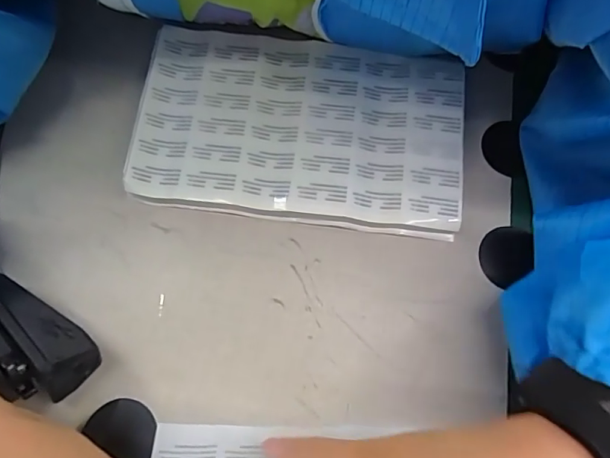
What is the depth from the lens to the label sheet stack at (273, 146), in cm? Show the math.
Edges: (136, 113), (463, 157)
Actual size across the view ≈ 20.2 cm
Apparent size = sqrt((463 - 136)^2 + (157 - 113)^2) = 330 px
Focal length ≈ 470 px
Depth = focal length * actual size / apparent size = 470 * 20.2 / 330 = 28.8 cm
